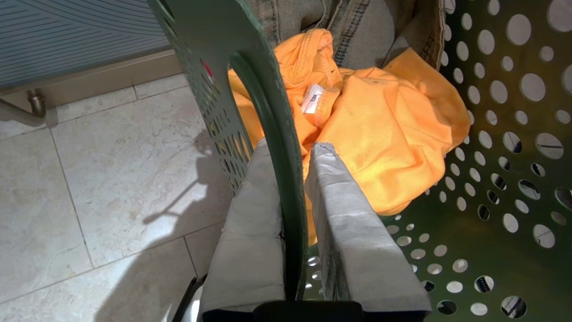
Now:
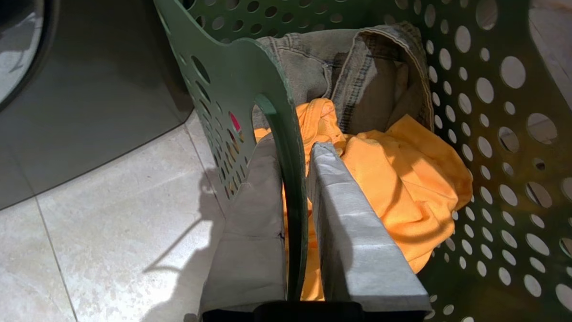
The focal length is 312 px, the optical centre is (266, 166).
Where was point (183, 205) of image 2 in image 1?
[185, 161]
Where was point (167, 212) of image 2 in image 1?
[169, 168]
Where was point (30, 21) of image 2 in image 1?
out of view
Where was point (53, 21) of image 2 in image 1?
out of view
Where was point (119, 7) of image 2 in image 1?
out of view
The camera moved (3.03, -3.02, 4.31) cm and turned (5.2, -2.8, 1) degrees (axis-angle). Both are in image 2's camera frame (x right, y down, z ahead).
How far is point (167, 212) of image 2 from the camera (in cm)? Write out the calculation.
Same point in image 1: (169, 168)
Lens distortion: small
Without the rotation = (169, 168) rotated by (-5.2, 2.8, -1) degrees = (185, 198)
Parallax in x = 185 − 167 = 18 px
Pixels from centre = 185 − 266 = -81 px
Depth = (focal length × move right − pixels from centre × move ahead) ÷ parallax = (312 × 3.03 − (-81) × 4.31) ÷ 18 = (945.36 − (-349.11)) ÷ 18 = 1294.47 ÷ 18 = 71.9 cm
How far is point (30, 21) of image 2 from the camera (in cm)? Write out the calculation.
Same point in image 1: out of view, so can't triangulate
Estimated depth ≈ 32.0 cm
